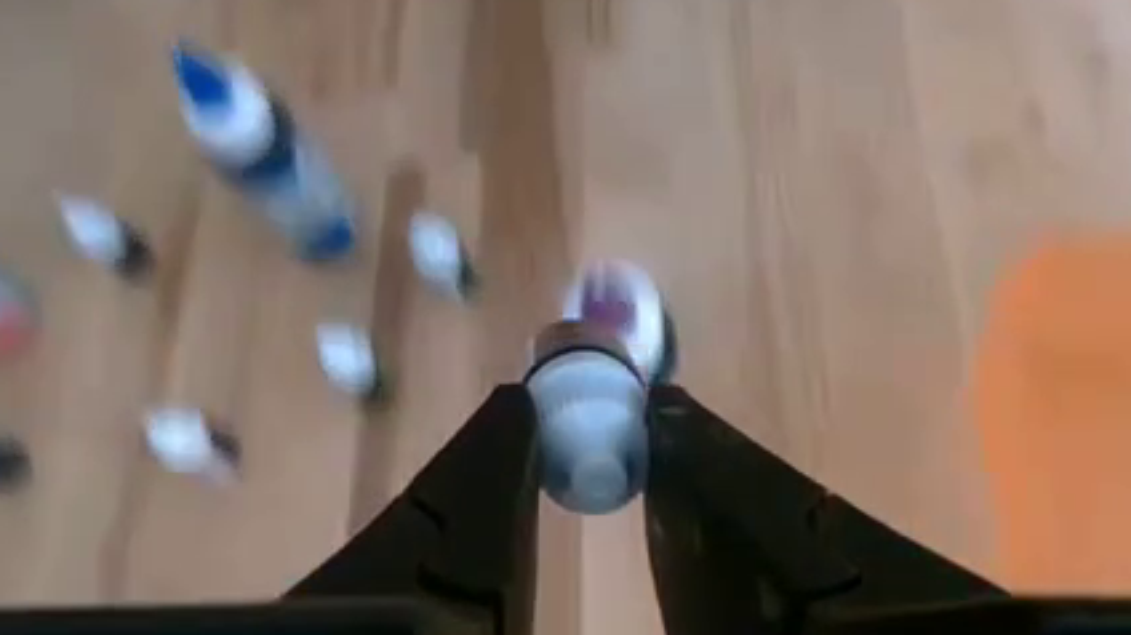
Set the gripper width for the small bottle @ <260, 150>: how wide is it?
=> My estimate is 30 millimeters.
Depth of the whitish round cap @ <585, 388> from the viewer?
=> Looks like 104 millimeters.
